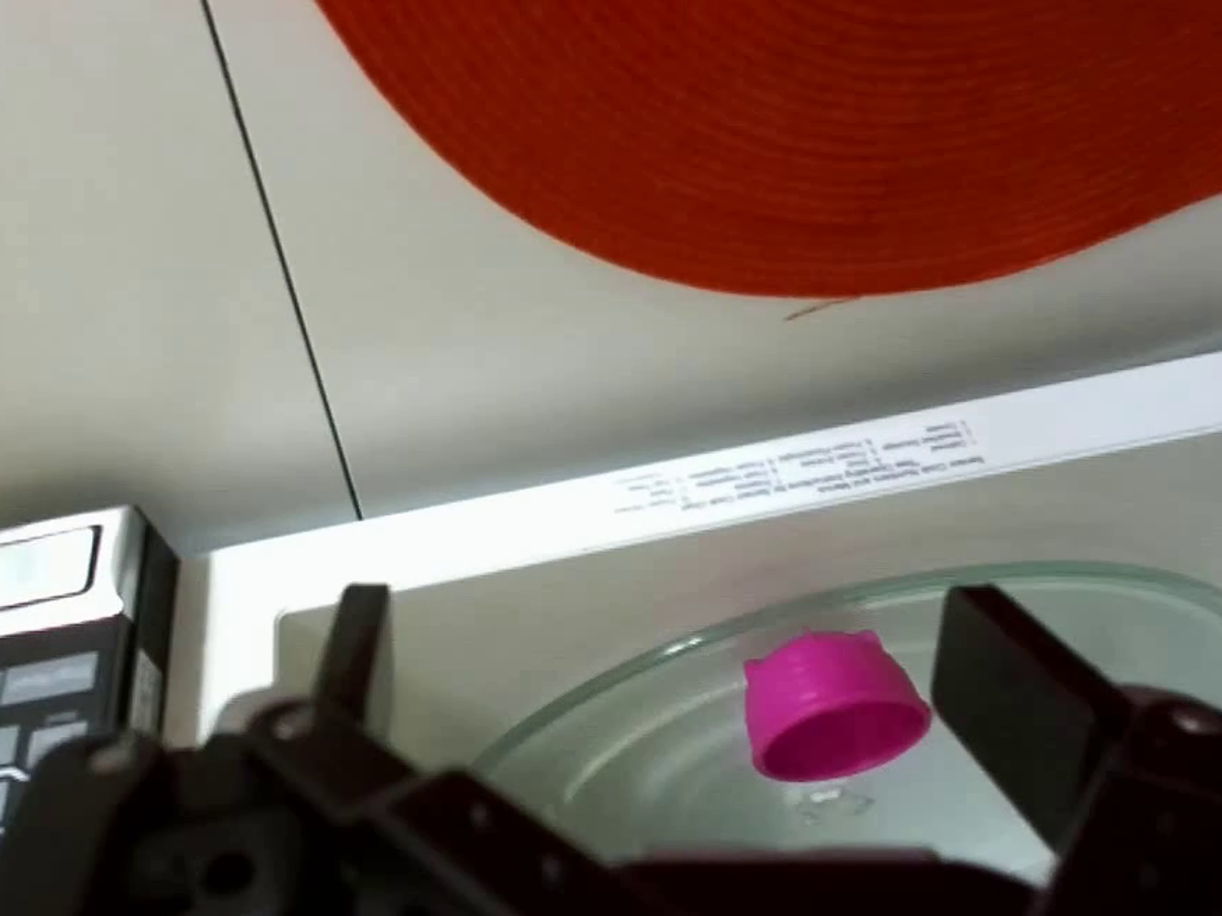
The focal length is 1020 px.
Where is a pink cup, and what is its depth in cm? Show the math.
Pixel: (838, 714)
Edges: (746, 720), (913, 687)
Size in the image = sqrt((913 - 746)**2 + (720 - 687)**2) = 170 px
Physical size ~ 5.4 cm
Depth = focal length * physical size / size in the image = 1020 * 5.4 / 170 = 32.4 cm
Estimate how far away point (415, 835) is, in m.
0.088
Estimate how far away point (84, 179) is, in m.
0.284
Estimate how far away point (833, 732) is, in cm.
34.7
